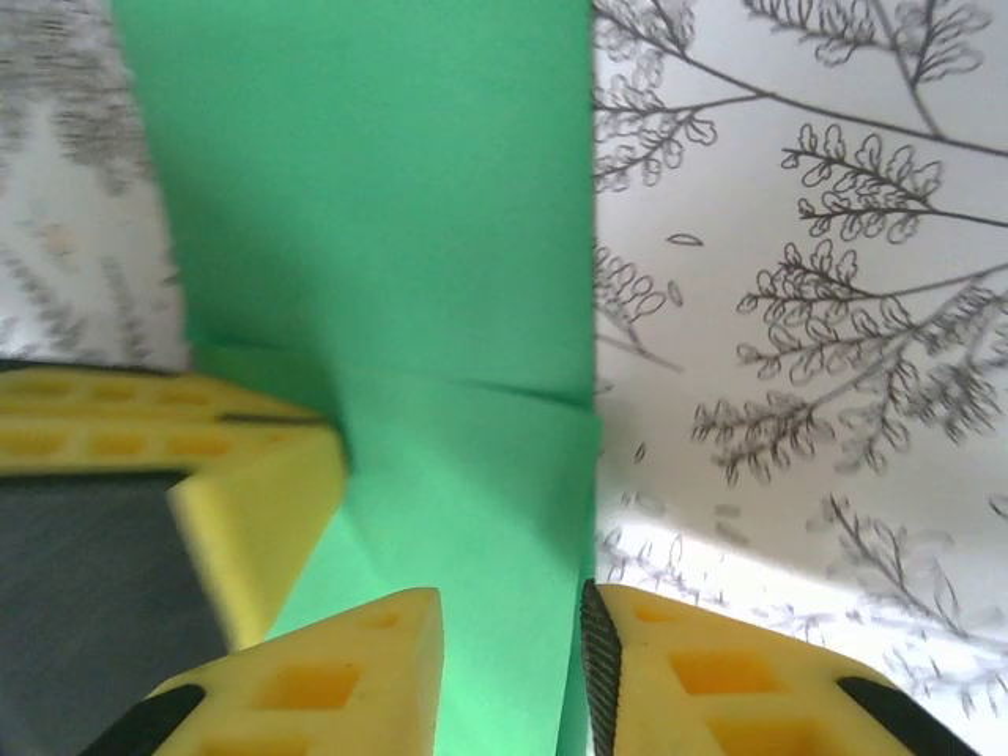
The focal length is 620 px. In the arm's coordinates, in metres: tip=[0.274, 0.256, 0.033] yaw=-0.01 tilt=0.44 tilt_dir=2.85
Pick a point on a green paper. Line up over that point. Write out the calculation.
Green paper: pixel (470, 484)
Going straight down, the gripper lands at: (565, 534)
Error right in the image: about -0.019 m
Error up in the image: about 0.007 m
Image right, in the arm's axes = (cos(yaw), sin(yaw)) = (cos(-0.01), sin(-0.01)) = (1.000, -0.010)
Image up, in the arm's axes = (-sin(yaw), cos(yaw)) = (0.010, 1.000)
Move = error right * image right + error up * image up = -0.019 * (1.000, -0.010) + 0.007 * (0.010, 1.000) = (-0.019, 0.007) m
Goal = tip + move = (0.274, 0.256) + (-0.019, 0.007) = (0.255, 0.263) m
Distance to move = sqrt((-0.019)^2 + 0.007^2) = 0.02025 m
Already lined up (within 0.02 m)? 0.02025 >= 0.02, so no
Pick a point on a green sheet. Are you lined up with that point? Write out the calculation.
Green sheet: pixel (372, 164)
Going straight down, the gripper lands at: (565, 534)
Error right in the image: about -0.035 m
Error up in the image: about 0.065 m
Image right, in the arm's axes = (cos(yaw), sin(yaw)) = (cos(-0.01), sin(-0.01)) = (1.000, -0.010)
Image up, in the arm's axes = (-sin(yaw), cos(yaw)) = (0.010, 1.000)
Move = error right * image right + error up * image up = -0.035 * (1.000, -0.010) + 0.065 * (0.010, 1.000) = (-0.034, 0.065) m
Goal = tip + move = (0.274, 0.256) + (-0.034, 0.065) = (0.240, 0.321) m
Distance to move = sqrt((-0.034)^2 + 0.065^2) = 0.073 m
Lined up (within 0.02 m)? 0.073 >= 0.02, so no
